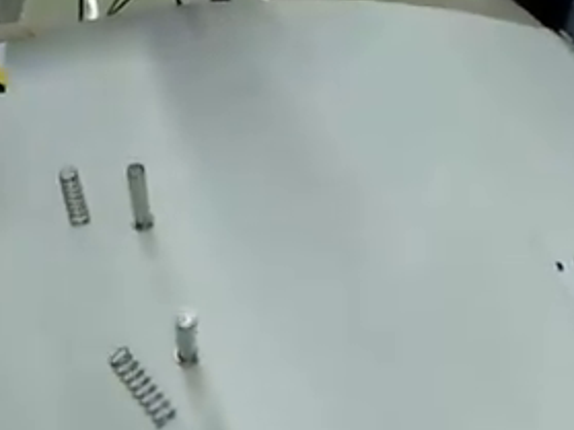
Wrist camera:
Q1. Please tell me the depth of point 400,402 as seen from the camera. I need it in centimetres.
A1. 26.4 centimetres.

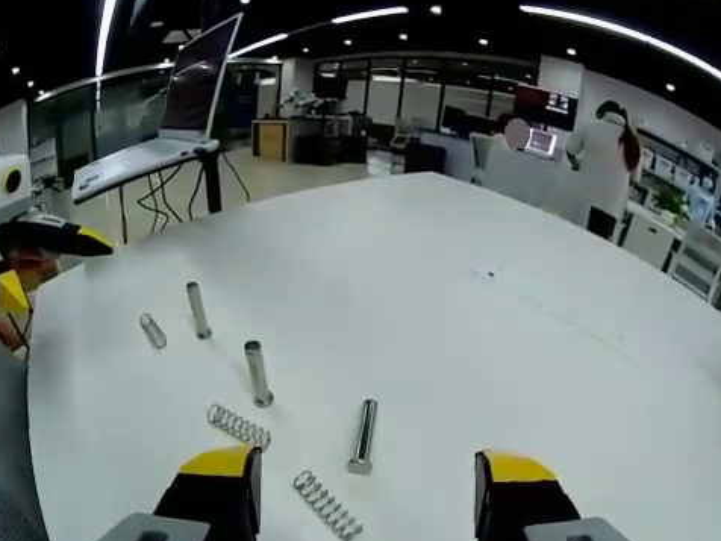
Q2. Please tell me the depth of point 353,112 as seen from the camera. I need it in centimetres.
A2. 559.6 centimetres.

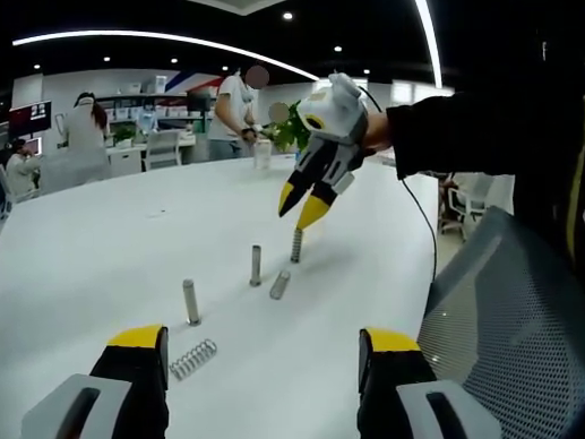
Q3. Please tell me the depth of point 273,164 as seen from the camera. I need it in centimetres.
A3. 136.3 centimetres.

